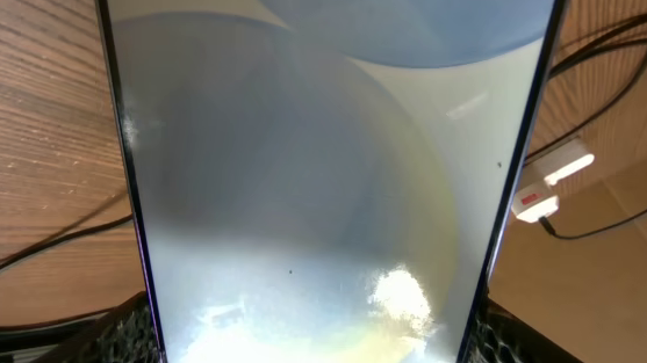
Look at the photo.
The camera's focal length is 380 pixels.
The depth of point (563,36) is 0.236 m.
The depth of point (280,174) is 0.076 m.
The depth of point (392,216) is 0.078 m.
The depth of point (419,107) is 0.070 m.
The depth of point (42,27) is 0.121 m.
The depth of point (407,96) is 0.069 m.
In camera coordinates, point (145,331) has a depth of 0.082 m.
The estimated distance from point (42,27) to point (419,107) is 0.126 m.
